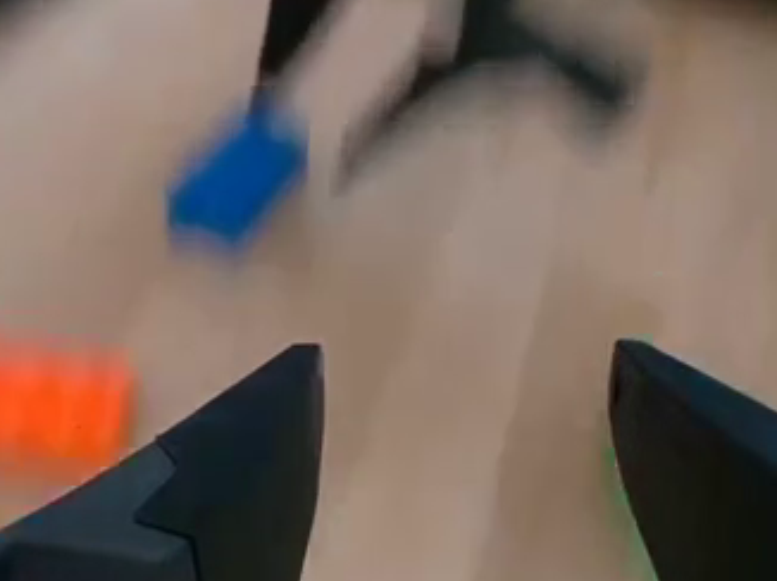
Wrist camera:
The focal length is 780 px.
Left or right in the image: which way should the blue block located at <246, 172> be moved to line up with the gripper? right
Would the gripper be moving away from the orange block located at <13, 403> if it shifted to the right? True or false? true
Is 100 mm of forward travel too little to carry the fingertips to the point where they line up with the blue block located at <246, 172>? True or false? true
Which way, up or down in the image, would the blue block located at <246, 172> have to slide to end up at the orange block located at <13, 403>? down
